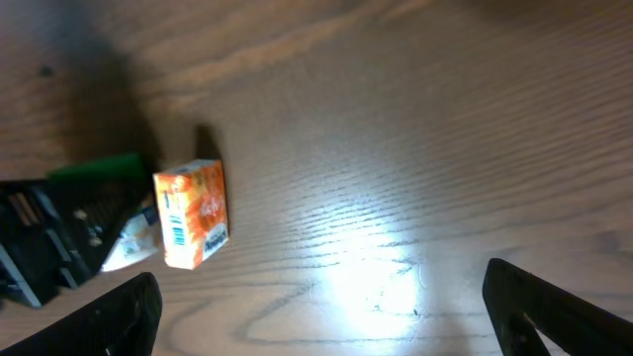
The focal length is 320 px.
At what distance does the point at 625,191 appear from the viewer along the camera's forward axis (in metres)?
0.204

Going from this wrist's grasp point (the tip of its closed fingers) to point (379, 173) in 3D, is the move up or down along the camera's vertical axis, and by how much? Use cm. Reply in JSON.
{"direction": "up", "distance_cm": 3.7}

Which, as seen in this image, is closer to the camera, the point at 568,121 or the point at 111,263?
the point at 568,121

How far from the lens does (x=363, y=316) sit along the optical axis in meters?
0.278

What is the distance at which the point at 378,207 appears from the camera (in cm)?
24.7

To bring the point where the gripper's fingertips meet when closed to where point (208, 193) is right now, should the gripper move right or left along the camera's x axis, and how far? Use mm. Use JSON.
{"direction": "left", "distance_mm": 81}

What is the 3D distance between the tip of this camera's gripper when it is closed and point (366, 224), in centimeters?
16.4

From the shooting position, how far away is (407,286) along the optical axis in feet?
0.852

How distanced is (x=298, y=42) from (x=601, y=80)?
19.2cm

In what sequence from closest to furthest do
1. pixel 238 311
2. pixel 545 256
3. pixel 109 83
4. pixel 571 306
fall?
1. pixel 571 306
2. pixel 545 256
3. pixel 109 83
4. pixel 238 311

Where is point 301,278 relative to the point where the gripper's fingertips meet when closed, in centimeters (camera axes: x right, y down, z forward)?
(-1.1, 5.5, 18.7)

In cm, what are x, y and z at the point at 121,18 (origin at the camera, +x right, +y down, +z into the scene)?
(-15.4, -12.7, 25.5)

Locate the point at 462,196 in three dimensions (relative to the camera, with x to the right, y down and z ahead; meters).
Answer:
(0.107, 0.014, 0.230)

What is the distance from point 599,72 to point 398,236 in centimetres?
16.3

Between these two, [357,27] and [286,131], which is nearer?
[357,27]

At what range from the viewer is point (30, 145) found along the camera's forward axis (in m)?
0.315

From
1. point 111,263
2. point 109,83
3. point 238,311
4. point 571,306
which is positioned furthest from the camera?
point 238,311

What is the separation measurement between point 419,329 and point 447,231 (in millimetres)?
93

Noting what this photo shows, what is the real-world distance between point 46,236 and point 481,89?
286 millimetres

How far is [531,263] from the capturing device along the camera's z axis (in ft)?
0.758

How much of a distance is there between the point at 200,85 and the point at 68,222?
0.131 metres

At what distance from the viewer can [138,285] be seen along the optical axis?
0.282 feet

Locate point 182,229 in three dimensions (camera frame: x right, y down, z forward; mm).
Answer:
(-95, 39, 232)

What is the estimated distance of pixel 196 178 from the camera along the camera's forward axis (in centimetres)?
23.5

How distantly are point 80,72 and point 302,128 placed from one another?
0.205 metres

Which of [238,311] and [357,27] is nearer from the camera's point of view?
[357,27]

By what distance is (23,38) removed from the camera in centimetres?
28.2
